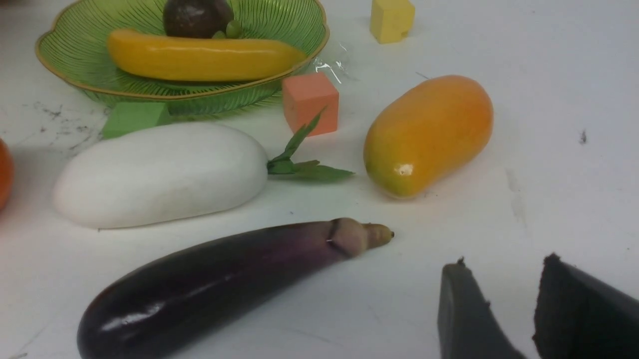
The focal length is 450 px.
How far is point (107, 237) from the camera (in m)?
0.28
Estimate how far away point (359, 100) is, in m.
0.39
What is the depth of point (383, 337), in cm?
23.2
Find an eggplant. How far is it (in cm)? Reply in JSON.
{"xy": [224, 279], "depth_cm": 20.9}
